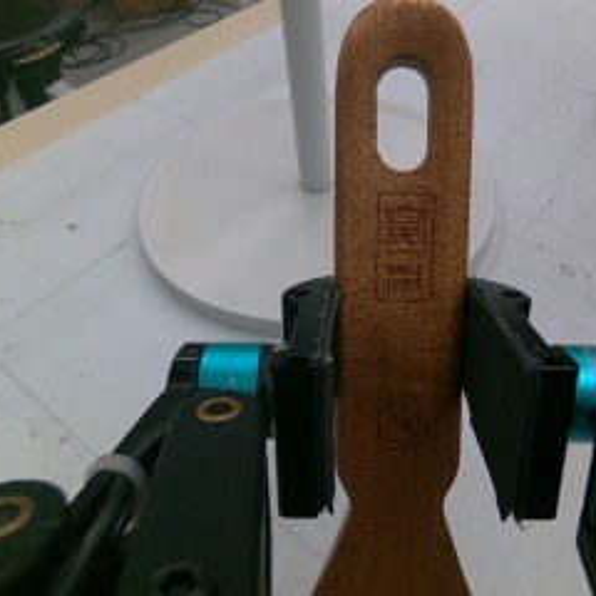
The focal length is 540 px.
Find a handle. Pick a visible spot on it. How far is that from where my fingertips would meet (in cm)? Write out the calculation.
Where the fingertips would meet: pixel (393, 333), depth ≈ 11.4 cm
Handle: pixel (401, 227), depth ≈ 9.3 cm
Ahead = object depth - fingertip depth = 9.3 - 11.4 = -2.1 cm
Right of the fingertips ≈ 0.0 cm
Down from the fingertips ≈ -2.0 cm
Total distance = √(ahead² + right² + down²) = √((-2.1)² + 0.0² + (-2.0)²) = 2.9 cm
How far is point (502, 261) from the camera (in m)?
0.291
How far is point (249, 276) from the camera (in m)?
0.272
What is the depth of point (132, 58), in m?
1.855
